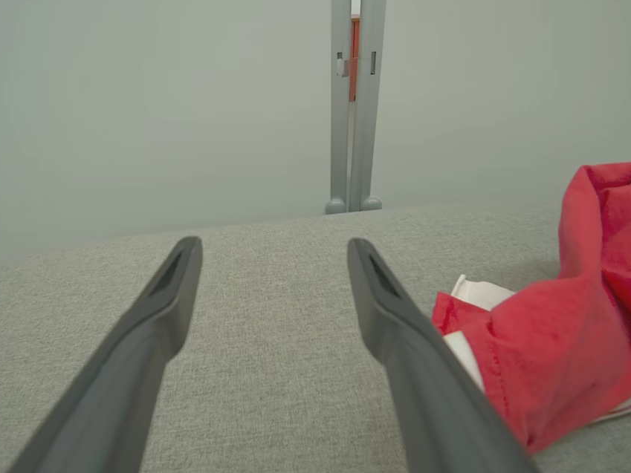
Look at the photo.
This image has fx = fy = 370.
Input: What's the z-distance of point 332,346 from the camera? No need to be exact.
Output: It's roughly 23 centimeters from the lens.
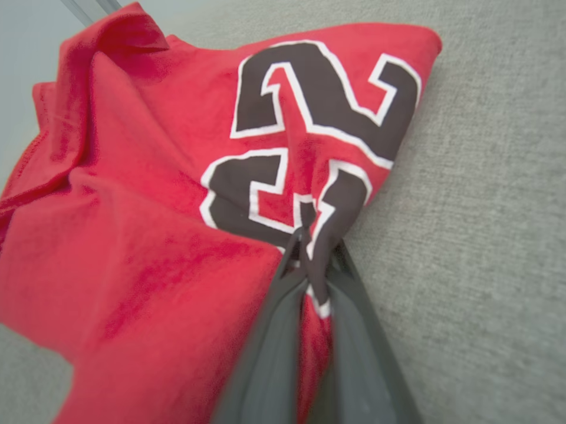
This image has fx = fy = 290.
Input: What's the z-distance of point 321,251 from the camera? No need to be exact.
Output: It's roughly 8 centimeters from the lens.
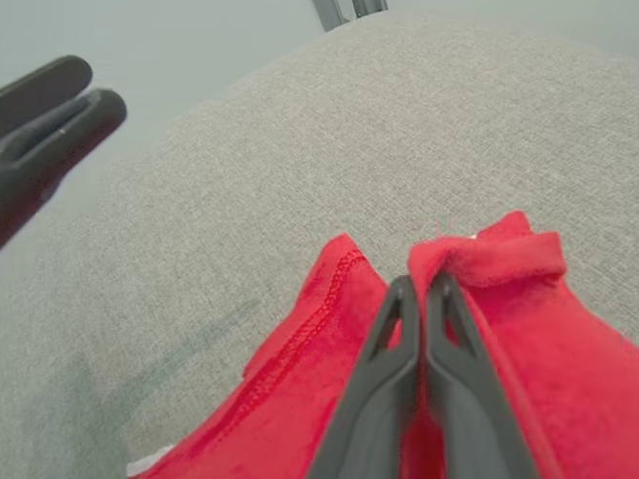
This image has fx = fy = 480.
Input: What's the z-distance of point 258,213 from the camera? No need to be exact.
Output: It's roughly 30 centimeters from the lens.
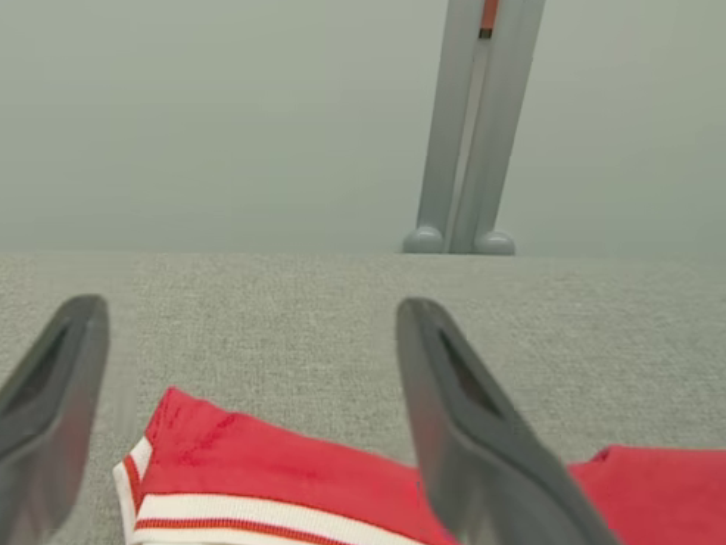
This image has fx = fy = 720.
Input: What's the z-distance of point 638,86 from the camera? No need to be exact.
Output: It's roughly 69 centimeters from the lens.
